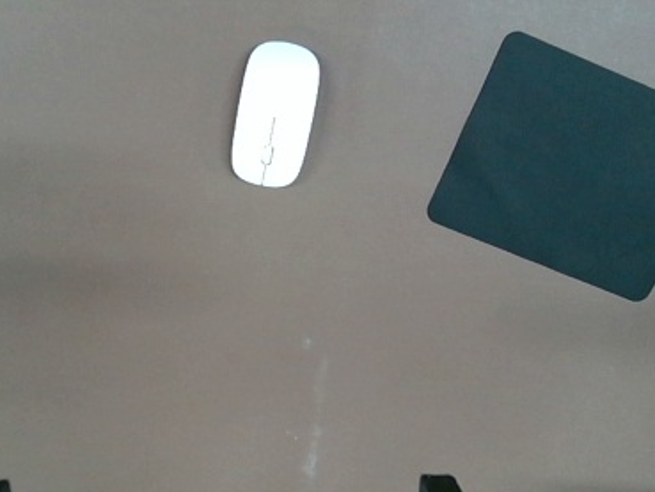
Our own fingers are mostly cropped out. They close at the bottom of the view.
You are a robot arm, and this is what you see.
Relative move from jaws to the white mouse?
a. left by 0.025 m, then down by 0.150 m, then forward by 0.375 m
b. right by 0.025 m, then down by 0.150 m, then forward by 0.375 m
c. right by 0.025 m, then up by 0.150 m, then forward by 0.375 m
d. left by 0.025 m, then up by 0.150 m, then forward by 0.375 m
c. right by 0.025 m, then up by 0.150 m, then forward by 0.375 m

